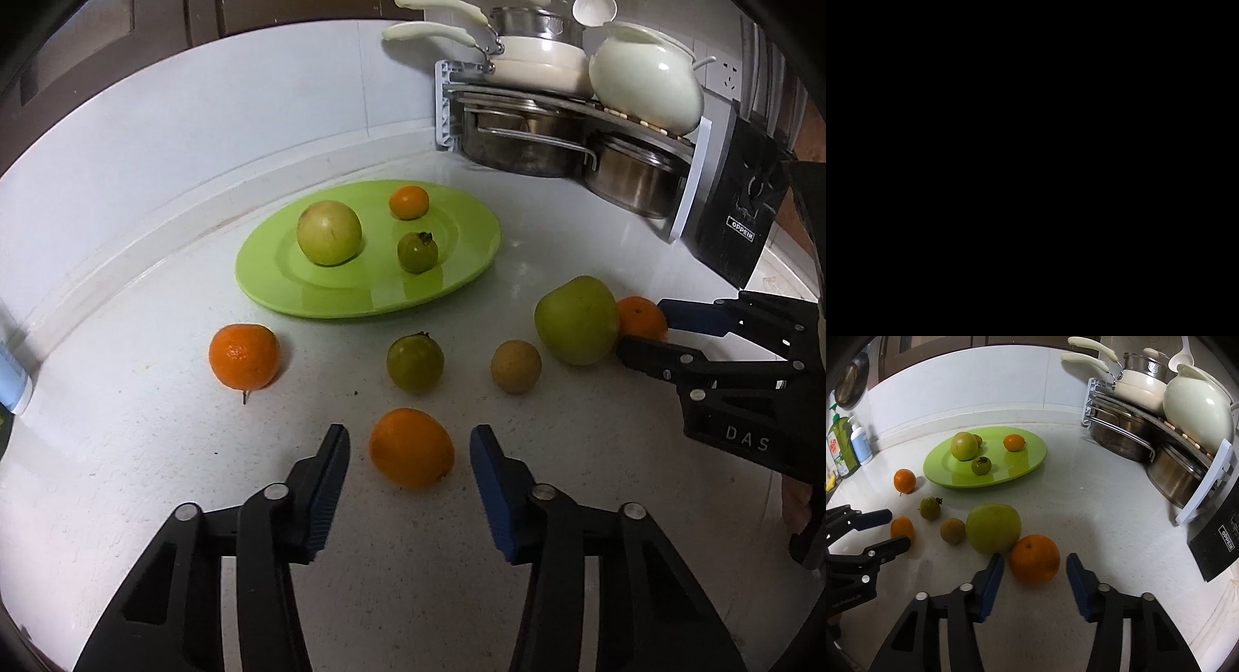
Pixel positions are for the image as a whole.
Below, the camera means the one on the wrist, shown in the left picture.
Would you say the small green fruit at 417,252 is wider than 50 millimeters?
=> No.
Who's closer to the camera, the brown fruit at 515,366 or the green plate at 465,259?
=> The brown fruit.
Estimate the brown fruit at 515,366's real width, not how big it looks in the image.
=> 26 millimeters.
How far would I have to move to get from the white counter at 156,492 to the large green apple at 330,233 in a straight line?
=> 202 millimeters.
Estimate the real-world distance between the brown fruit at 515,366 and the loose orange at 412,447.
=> 65 millimeters.
